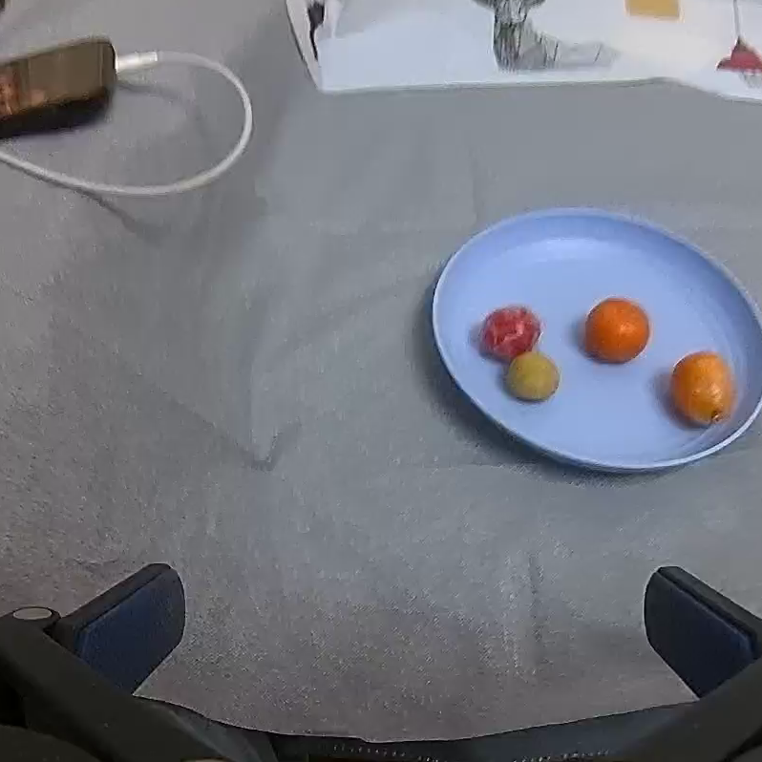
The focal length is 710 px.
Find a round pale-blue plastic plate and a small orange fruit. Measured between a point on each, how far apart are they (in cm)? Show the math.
Round pale-blue plastic plate: at (554, 264), depth ≈ 43.8 cm
Small orange fruit: at (618, 329), depth ≈ 38.3 cm
Gap in the image plane ≈ 5.3 cm
Depth gap = 43.8 - 38.3 = 5.5 cm
Total distance = √(gap in the image plane² + depth gap²) = √(5.3² + 5.5²) = 7.6 cm
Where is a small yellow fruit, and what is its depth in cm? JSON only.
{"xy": [533, 377], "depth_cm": 37.0}
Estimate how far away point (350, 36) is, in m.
0.623
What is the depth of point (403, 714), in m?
0.290
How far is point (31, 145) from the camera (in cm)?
28.2
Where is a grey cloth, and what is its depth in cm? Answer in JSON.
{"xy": [8, 386], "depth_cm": 22.8}
